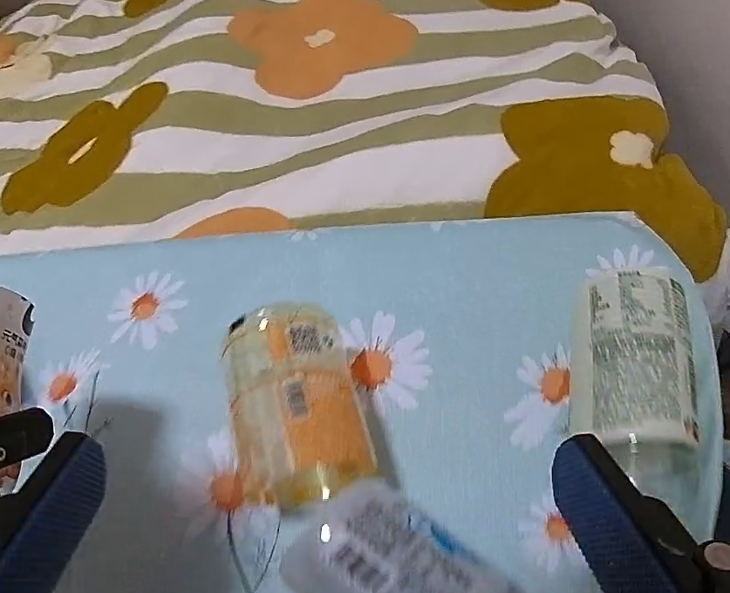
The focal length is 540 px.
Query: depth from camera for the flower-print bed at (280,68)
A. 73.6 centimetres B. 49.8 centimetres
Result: A
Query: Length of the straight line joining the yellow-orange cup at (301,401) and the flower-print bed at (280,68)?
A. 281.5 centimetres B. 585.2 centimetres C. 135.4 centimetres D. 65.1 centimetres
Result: D
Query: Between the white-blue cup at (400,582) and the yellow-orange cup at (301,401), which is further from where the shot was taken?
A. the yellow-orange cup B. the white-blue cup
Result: A
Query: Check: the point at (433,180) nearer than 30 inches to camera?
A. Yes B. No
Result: A
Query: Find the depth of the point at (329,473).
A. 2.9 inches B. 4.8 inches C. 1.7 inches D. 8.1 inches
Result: D
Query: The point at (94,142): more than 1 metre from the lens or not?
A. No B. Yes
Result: A
